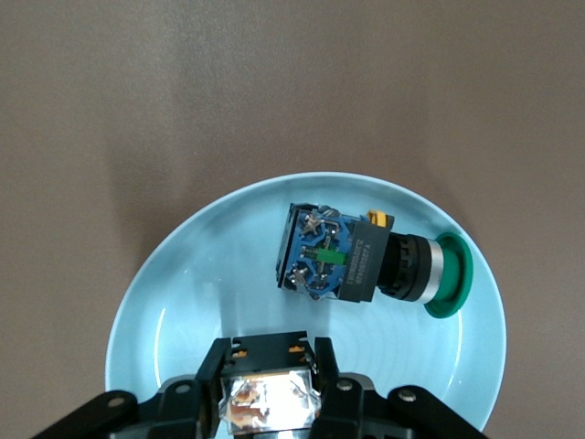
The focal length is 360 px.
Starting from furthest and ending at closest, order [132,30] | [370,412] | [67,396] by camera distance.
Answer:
[67,396], [132,30], [370,412]

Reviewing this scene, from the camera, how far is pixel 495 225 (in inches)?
7.05

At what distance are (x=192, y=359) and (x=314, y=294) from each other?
72 mm

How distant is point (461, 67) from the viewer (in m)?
0.163

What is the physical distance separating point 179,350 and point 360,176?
0.115 m

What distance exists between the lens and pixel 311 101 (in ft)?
0.515

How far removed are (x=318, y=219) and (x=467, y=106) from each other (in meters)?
0.094

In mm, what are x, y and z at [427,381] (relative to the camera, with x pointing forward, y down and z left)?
(188, 84, -70)

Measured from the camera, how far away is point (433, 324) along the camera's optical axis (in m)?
0.181

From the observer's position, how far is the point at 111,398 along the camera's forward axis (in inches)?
4.23

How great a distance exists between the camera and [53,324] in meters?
0.160

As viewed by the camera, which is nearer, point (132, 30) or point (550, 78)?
point (132, 30)

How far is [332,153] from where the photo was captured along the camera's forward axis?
0.533 ft

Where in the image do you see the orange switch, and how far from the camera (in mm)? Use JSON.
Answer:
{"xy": [275, 408], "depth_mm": 122}

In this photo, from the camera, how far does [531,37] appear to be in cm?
16.5

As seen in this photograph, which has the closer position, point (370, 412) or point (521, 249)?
point (370, 412)

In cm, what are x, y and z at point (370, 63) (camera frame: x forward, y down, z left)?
(15.7, -7.1, -3.4)

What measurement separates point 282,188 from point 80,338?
0.117 metres
